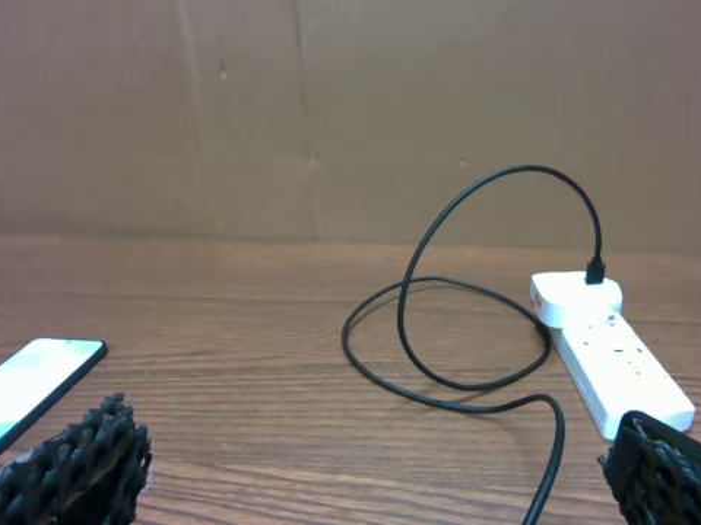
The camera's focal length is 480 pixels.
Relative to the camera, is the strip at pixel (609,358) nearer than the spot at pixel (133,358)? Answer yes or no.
Yes
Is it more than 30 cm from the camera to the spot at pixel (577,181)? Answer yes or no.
Yes
